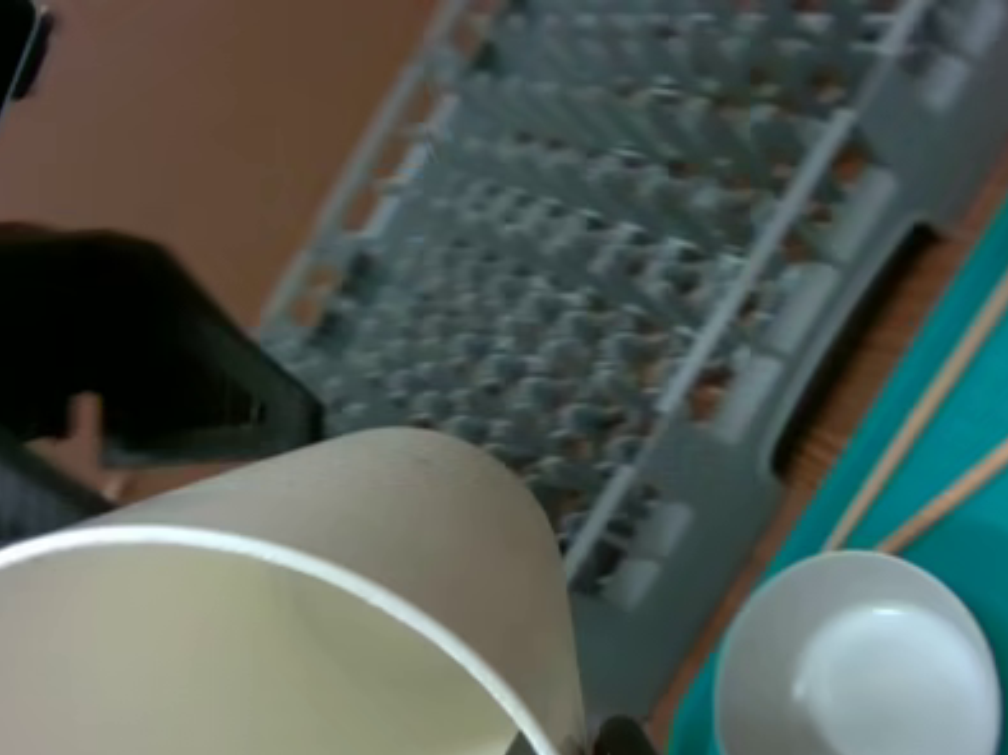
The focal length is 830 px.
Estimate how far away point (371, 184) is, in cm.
74.4
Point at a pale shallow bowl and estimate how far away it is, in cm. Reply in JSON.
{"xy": [856, 664], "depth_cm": 37.5}
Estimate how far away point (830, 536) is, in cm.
40.9
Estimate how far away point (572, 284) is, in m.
0.600
